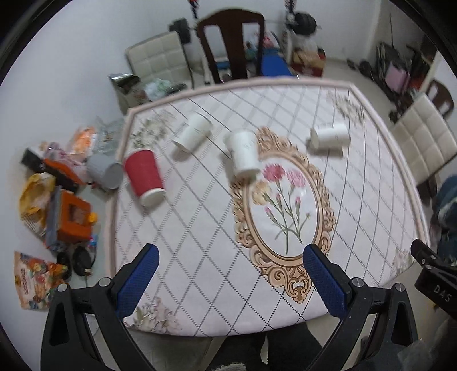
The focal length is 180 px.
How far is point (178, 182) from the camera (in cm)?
39.2
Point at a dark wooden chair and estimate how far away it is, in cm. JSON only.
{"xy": [232, 43], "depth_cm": 78.0}
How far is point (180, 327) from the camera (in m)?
0.269
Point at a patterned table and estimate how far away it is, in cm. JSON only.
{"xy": [200, 228], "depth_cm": 34.6}
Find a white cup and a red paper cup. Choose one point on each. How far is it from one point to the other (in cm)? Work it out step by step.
White cup: pixel (244, 156), depth ≈ 33.5 cm
Red paper cup: pixel (144, 176), depth ≈ 33.4 cm
Offset in the image plane ≈ 20.9 cm
Depth offset = 33.5 − 33.4 = 0.1 cm
Total distance = √(offset in the image plane² + depth offset²) = √(20.9² + 0.1²) = 20.9 cm
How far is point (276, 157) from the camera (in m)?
0.388
